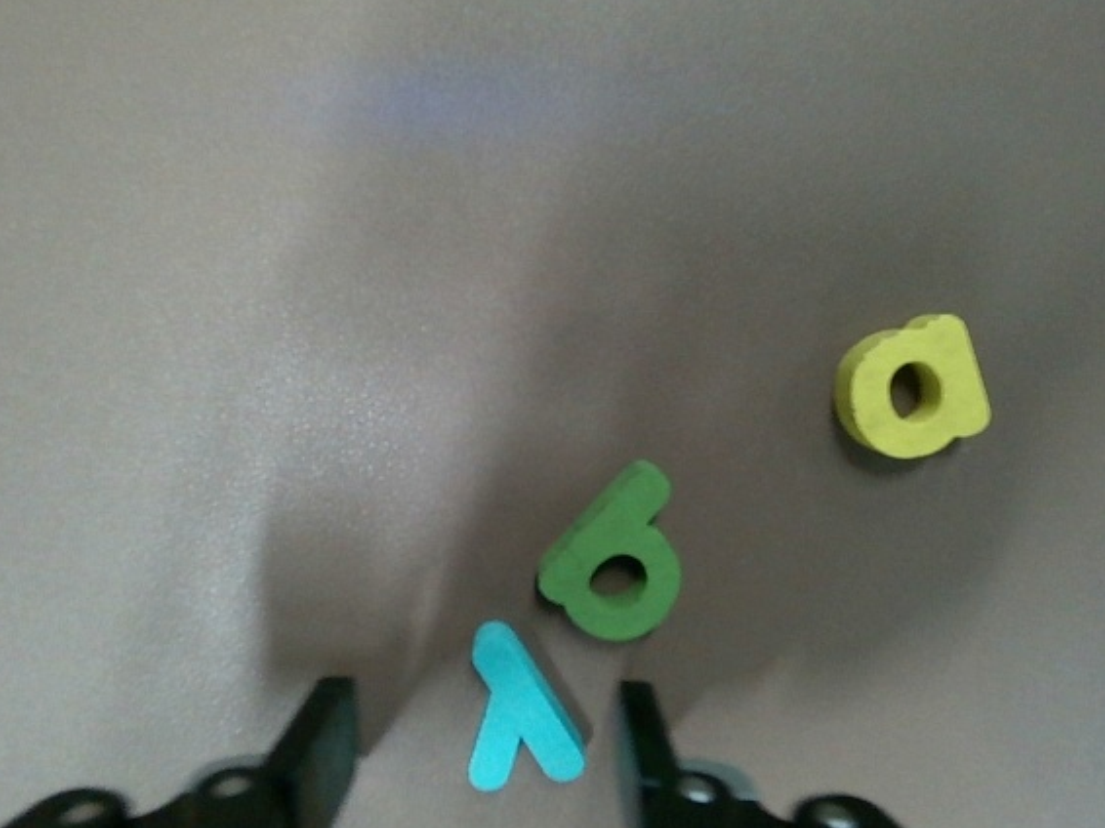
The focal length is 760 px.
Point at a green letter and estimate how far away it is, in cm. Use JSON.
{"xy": [615, 555], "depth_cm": 15.2}
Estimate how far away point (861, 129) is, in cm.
14.1
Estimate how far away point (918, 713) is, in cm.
16.1
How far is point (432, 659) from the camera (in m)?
0.156
